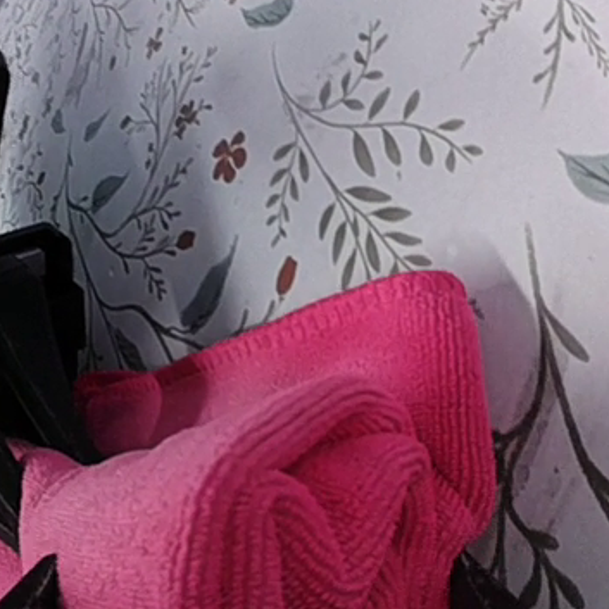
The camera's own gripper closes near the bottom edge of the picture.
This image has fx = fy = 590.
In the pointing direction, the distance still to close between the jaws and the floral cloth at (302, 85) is 10 cm.
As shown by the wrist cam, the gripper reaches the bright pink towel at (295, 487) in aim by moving up.
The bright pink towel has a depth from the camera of 7 cm.
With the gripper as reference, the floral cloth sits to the right.
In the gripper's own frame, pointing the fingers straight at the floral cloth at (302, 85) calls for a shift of 1 cm right and 7 cm up.
